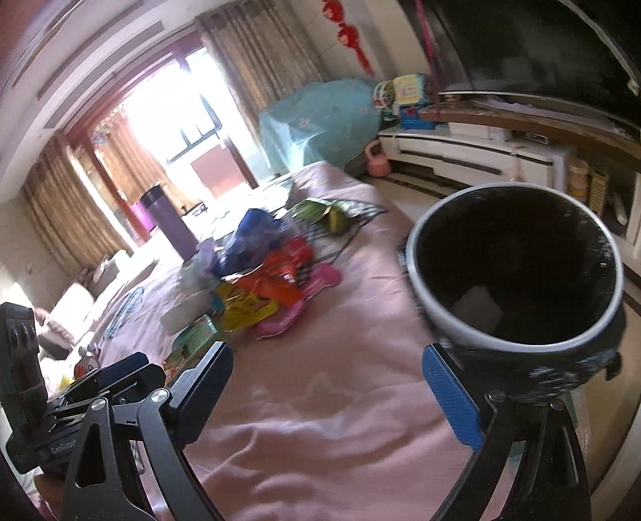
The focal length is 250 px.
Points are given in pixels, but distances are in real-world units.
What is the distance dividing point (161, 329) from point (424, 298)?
15.68 inches

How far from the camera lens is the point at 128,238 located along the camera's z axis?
77.24 inches

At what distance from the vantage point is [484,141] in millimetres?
770

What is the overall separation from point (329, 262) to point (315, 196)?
209mm

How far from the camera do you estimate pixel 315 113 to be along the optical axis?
1.474m

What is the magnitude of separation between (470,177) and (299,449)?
121.9 cm

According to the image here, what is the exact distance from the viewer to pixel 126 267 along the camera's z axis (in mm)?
1649

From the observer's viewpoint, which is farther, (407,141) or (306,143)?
(306,143)

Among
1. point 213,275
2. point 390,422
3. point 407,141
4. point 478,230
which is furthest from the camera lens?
point 407,141

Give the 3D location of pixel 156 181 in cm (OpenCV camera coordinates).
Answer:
(-254.3, -141.1, 286.4)

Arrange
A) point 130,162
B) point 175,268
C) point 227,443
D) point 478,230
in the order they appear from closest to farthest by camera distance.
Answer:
point 227,443, point 478,230, point 175,268, point 130,162

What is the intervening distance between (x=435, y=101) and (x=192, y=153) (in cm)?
344.4

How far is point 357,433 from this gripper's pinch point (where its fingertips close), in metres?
0.064

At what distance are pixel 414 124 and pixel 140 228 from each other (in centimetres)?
272.2

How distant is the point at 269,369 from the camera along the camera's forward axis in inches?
7.99

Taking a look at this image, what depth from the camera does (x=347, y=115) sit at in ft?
4.561

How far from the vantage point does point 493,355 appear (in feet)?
0.362

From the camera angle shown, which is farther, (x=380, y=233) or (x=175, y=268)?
(x=175, y=268)

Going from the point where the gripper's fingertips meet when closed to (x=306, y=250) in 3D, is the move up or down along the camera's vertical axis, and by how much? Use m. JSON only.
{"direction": "up", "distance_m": 0.065}

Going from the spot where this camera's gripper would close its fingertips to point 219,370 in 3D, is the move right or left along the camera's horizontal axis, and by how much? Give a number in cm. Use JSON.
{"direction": "left", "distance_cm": 4.6}

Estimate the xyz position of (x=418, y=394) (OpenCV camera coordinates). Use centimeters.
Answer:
(5.7, 7.3, 13.3)

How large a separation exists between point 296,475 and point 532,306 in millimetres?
315

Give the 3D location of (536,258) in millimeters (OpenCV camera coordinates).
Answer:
(244, -20, 208)

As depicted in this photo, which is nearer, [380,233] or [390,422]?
[390,422]

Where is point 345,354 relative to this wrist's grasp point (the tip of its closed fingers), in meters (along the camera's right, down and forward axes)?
(0.015, 0.024, 0.052)

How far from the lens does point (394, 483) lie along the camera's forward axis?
9.8cm

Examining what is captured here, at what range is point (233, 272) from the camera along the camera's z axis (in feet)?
0.915
